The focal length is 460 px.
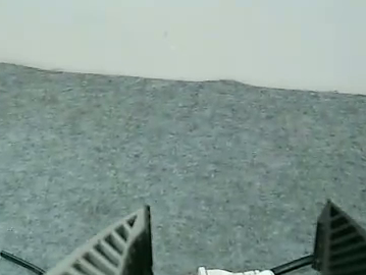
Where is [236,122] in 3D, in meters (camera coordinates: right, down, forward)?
(0.049, -0.014, 0.424)

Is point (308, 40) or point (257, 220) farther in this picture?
point (308, 40)

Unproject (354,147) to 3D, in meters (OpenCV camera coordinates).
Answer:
(0.146, 0.008, 0.386)

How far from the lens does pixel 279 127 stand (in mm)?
415

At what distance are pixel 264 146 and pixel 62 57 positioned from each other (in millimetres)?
255

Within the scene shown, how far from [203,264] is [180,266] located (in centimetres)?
1.6

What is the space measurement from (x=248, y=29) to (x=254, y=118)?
0.290 feet

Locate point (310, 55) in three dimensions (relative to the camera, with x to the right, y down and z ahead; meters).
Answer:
(0.124, -0.080, 0.443)

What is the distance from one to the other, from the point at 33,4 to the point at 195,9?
0.562 feet

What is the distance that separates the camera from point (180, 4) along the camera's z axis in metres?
0.44

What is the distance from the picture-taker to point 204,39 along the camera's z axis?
0.46m

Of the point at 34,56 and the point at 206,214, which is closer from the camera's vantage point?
the point at 206,214

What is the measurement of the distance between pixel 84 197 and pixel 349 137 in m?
0.23

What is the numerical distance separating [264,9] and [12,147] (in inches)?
10.27

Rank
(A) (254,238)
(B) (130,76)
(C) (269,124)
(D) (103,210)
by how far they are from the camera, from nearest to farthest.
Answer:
(A) (254,238) → (D) (103,210) → (C) (269,124) → (B) (130,76)

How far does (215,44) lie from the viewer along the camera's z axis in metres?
0.46

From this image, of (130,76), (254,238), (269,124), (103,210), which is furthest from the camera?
(130,76)

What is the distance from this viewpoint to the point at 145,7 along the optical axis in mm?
454

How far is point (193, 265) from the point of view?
30.3 cm

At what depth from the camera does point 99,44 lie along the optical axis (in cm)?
49.3

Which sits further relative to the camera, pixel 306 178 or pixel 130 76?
pixel 130 76

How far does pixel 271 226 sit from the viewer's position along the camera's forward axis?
32.5cm

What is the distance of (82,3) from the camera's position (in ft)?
1.54
